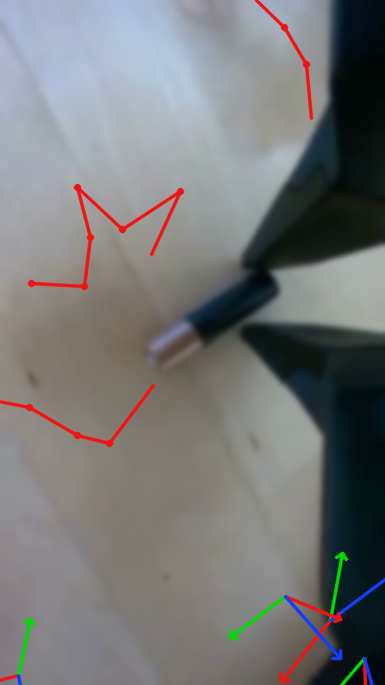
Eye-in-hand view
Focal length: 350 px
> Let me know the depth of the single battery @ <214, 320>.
9.6cm.
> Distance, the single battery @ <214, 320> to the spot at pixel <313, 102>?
8.9cm.
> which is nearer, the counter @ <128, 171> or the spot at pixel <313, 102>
The counter @ <128, 171>.
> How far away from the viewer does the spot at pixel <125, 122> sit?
9.5cm.
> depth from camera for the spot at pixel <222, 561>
9.7cm.
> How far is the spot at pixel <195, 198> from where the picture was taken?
10.1cm.
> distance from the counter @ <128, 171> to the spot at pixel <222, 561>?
11.1cm.
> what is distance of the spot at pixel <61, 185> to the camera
8.8cm.
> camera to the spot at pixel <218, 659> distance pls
9.4cm.
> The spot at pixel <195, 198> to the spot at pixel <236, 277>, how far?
2.6cm.
